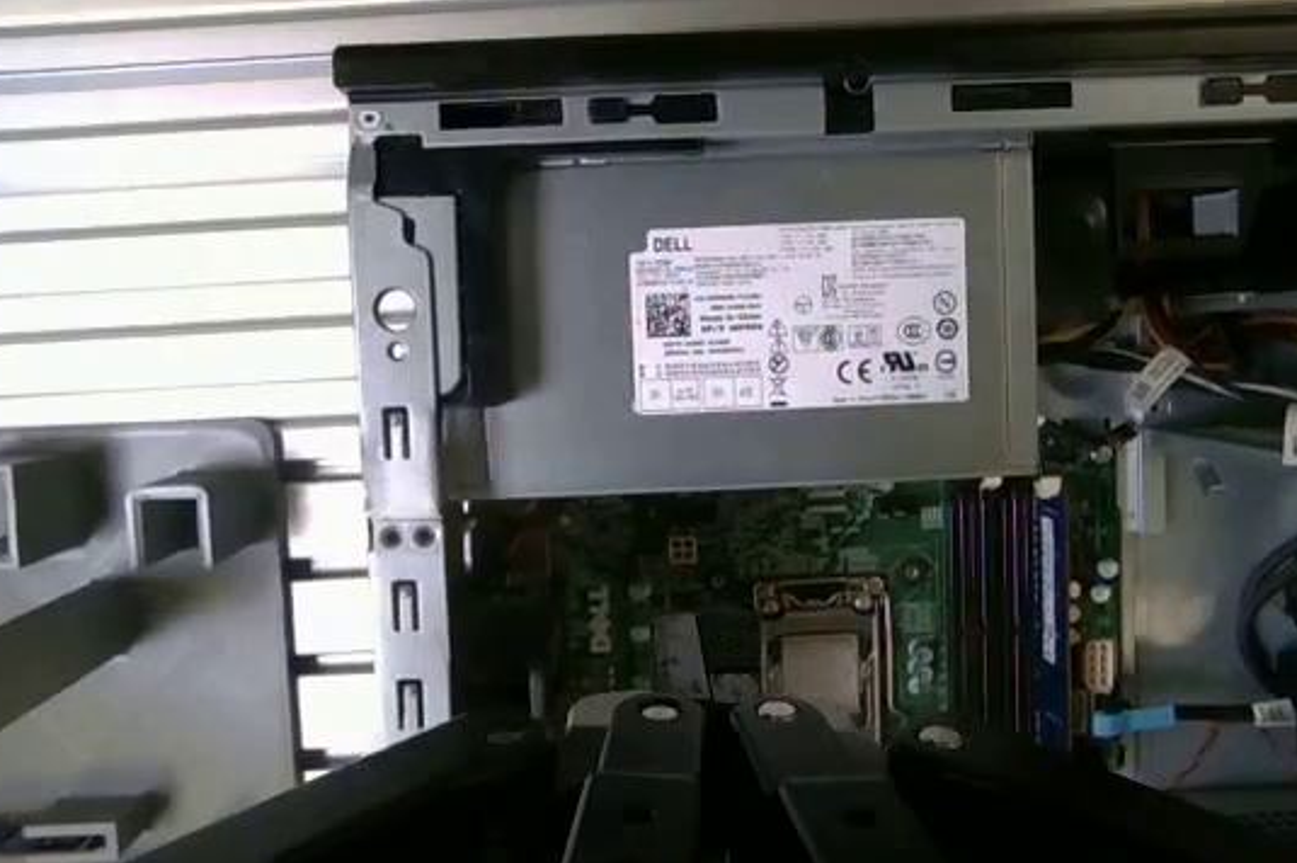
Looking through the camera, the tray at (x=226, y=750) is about 38.0cm away.
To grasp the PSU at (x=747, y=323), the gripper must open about 7.7cm.
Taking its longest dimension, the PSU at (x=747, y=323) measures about 12.2cm.
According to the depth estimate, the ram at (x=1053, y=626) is 34.5cm from the camera.
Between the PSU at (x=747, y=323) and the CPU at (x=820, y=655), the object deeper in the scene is the CPU.
